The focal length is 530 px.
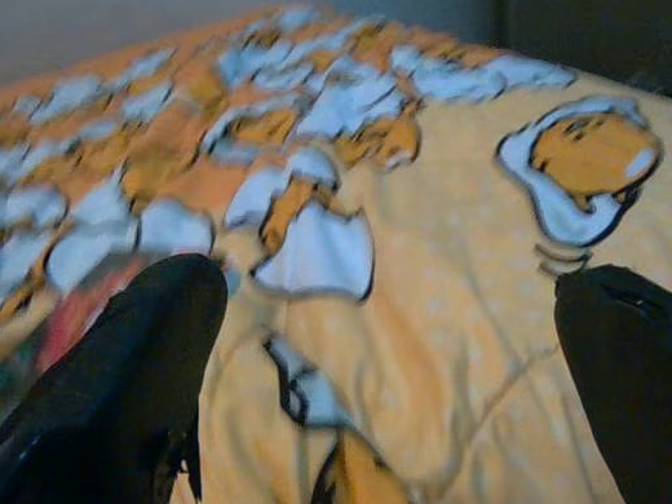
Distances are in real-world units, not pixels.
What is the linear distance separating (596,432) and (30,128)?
39.37 inches

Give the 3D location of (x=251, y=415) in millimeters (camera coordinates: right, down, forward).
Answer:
(-43, 83, 272)

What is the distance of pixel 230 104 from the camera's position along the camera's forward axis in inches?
30.36

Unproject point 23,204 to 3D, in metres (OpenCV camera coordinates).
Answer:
(-0.374, -0.057, 0.641)

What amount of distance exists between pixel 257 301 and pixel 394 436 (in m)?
0.130

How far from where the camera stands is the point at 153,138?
0.720 metres

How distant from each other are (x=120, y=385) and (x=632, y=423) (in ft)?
0.234

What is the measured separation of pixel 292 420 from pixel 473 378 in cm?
10.5

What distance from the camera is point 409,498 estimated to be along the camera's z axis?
0.255m

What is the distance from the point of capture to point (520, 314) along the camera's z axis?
32.7 cm

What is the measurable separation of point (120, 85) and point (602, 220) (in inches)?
34.43

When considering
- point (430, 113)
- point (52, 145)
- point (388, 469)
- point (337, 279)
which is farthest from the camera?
point (52, 145)

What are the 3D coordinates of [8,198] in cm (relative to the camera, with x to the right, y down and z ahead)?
(-41.3, -6.8, 67.4)

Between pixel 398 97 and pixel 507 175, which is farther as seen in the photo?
pixel 398 97

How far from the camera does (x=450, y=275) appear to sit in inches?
14.23

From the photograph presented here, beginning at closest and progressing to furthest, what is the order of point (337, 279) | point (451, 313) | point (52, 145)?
point (451, 313), point (337, 279), point (52, 145)

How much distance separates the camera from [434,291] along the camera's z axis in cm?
35.3

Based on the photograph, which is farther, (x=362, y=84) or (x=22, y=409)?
(x=362, y=84)

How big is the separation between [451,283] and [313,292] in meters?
0.095

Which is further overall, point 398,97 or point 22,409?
point 398,97

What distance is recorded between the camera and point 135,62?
1077 mm

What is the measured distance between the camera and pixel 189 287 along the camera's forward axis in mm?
87

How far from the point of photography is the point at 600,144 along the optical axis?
0.454 m
